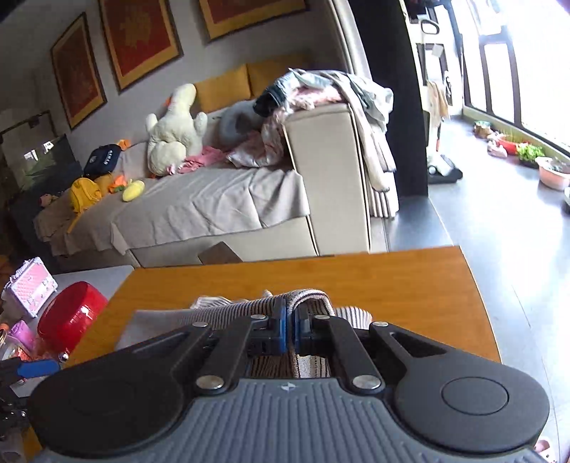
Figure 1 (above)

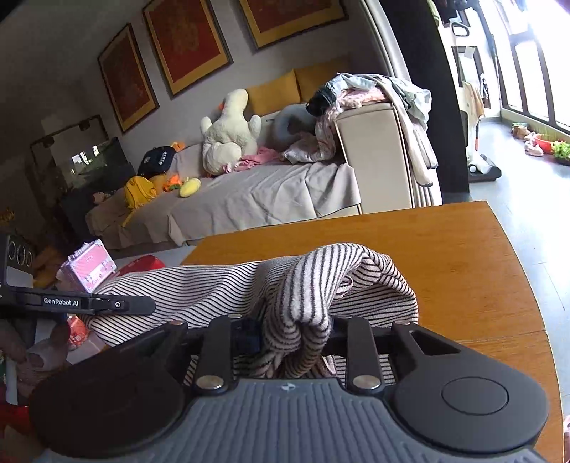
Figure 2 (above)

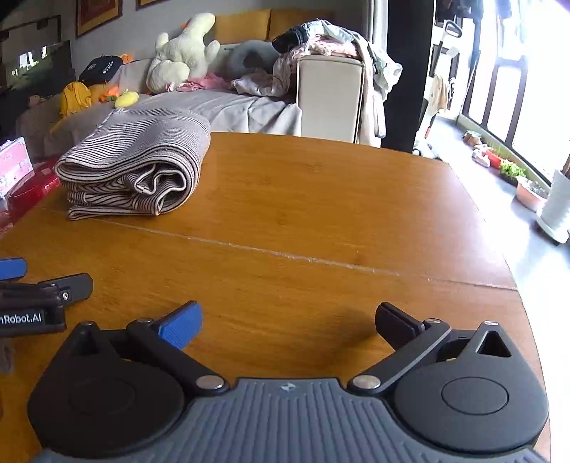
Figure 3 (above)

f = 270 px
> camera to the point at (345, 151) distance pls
0.358 meters
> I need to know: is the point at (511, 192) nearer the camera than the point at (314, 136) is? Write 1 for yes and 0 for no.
0
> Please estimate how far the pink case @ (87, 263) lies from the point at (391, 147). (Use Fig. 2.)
1.293 meters
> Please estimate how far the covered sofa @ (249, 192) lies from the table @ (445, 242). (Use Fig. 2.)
1.022 meters
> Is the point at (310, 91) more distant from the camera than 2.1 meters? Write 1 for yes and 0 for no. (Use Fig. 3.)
0
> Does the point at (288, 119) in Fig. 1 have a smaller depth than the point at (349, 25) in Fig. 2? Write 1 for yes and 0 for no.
1
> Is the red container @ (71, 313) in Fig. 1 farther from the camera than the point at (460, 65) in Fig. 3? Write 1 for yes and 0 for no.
0
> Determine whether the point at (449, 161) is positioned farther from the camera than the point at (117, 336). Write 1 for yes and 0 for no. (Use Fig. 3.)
1
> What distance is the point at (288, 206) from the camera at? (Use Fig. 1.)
0.977 meters
